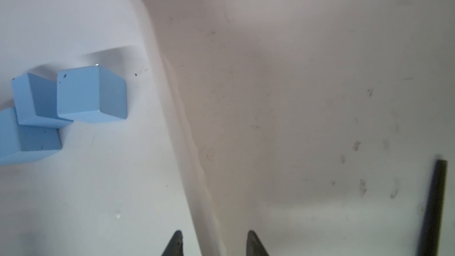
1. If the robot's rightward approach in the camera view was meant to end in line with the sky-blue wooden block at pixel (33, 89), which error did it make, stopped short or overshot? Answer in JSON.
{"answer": "overshot"}
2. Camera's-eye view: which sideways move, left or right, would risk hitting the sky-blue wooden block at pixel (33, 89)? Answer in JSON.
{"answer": "left"}
